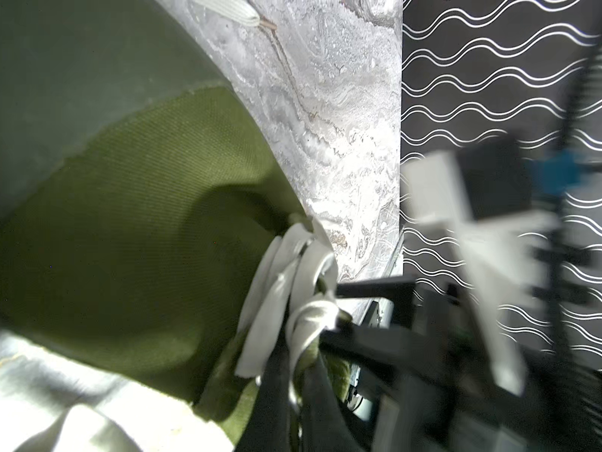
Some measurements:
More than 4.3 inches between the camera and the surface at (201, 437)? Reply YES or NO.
YES
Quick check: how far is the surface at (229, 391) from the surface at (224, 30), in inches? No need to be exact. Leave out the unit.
6
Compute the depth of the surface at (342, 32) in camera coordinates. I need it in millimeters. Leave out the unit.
220
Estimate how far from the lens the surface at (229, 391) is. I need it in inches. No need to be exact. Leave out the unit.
4
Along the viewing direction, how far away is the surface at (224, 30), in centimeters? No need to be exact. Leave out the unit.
12
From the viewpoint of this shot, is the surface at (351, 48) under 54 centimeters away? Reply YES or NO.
YES
